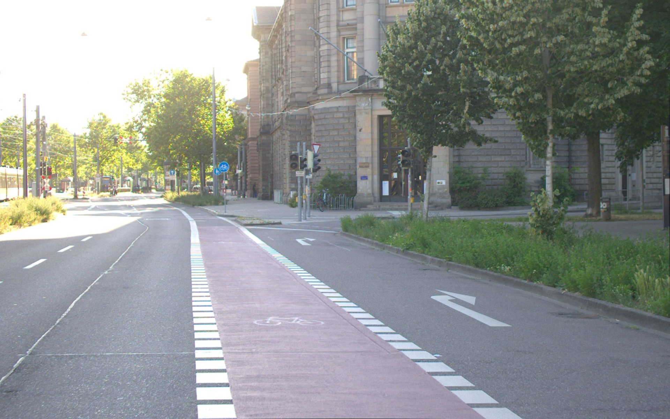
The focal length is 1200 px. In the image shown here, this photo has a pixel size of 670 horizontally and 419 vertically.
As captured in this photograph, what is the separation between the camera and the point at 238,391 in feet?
28.9

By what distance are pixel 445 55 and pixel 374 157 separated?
31.9m

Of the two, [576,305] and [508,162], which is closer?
[576,305]

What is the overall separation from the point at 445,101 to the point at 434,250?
1218 centimetres

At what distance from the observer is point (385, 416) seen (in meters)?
7.98

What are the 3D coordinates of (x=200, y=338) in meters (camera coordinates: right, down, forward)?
(-1.31, 1.31, 11.80)

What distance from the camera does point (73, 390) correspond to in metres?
8.72

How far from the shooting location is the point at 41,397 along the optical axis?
8.64m

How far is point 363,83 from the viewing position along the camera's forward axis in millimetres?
71864

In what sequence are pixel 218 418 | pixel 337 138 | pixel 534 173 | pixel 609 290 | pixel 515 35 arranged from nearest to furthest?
pixel 218 418 → pixel 609 290 → pixel 515 35 → pixel 534 173 → pixel 337 138

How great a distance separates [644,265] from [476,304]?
227cm

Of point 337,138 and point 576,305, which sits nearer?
point 576,305

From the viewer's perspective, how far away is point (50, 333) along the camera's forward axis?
12064 mm

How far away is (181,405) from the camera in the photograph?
817 cm

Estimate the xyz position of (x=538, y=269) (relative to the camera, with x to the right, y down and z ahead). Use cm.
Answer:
(322, 99, 1868)

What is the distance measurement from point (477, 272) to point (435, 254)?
4.07 metres

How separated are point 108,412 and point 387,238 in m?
25.8

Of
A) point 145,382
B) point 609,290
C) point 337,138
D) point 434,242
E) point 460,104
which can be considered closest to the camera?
point 145,382

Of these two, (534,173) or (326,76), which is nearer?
(534,173)

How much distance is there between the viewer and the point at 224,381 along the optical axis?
919 centimetres

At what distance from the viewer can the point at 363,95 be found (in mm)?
71267

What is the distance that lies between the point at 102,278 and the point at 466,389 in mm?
11369

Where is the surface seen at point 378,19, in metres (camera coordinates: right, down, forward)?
(2.68, -10.89, 70.54)
